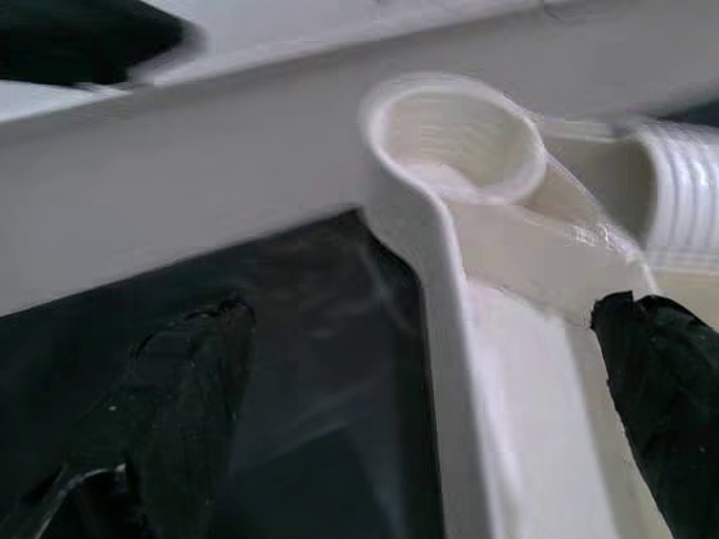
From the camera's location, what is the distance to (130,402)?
69 mm

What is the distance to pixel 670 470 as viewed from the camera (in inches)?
2.94

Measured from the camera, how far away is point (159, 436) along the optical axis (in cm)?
6.5

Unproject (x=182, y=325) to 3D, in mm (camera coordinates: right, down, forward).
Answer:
(-30, 10, 90)

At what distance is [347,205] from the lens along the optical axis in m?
0.194

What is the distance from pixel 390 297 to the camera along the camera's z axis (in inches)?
6.77

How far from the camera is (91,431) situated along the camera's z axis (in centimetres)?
6.4

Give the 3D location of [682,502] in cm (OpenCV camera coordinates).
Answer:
(4.6, 3.3, 7.2)

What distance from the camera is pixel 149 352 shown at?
80 mm

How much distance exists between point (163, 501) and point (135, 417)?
1.1 cm

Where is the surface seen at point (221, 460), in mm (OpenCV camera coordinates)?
(-22, 31, 85)

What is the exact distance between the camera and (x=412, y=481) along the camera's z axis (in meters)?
0.138

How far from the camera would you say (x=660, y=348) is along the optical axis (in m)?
0.079

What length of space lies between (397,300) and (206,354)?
98 millimetres
